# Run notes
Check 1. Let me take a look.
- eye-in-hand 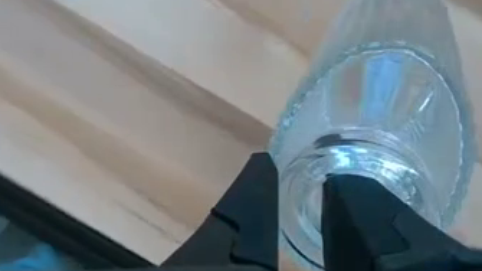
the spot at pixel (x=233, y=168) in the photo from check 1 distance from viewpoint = 0.229 m
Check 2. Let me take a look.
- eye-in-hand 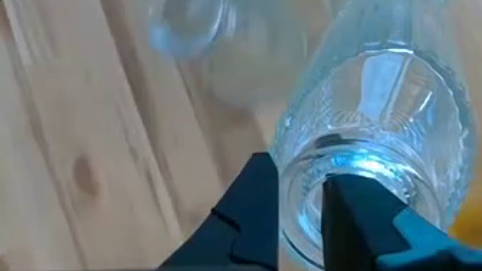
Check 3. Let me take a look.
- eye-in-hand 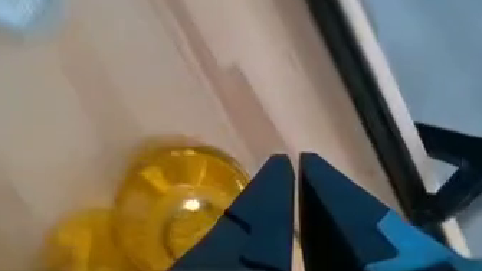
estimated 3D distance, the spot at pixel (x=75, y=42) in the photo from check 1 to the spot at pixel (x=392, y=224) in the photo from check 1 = 0.189 m
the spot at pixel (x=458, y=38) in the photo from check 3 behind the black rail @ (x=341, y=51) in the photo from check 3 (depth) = 1.034 m
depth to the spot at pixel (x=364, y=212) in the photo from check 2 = 0.076 m
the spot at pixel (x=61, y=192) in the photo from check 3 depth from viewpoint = 0.291 m
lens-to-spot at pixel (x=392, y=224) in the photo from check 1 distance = 0.072 m
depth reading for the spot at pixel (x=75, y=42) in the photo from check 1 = 0.220 m
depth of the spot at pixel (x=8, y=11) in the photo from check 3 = 0.266 m
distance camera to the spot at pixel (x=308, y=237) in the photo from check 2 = 0.101 m
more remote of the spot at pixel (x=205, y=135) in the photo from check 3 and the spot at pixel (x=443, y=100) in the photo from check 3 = the spot at pixel (x=443, y=100) in the photo from check 3
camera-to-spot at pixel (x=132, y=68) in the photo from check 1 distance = 0.220 m
